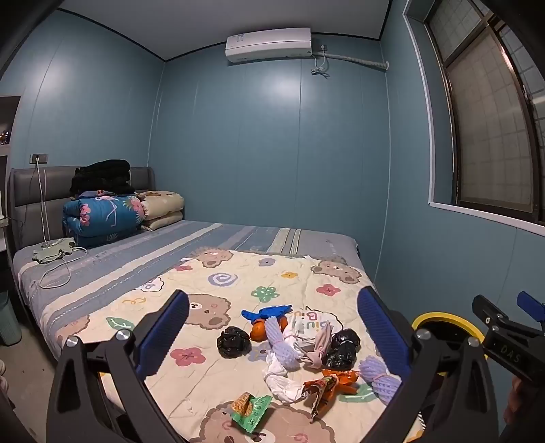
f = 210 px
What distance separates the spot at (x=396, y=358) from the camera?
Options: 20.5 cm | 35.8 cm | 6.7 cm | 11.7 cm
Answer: 6.7 cm
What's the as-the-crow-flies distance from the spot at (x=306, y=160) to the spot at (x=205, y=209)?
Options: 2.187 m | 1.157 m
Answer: 1.157 m
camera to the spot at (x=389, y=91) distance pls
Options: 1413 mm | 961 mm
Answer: 1413 mm
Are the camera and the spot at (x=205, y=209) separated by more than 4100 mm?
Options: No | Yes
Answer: No
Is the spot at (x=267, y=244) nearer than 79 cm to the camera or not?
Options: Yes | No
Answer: No
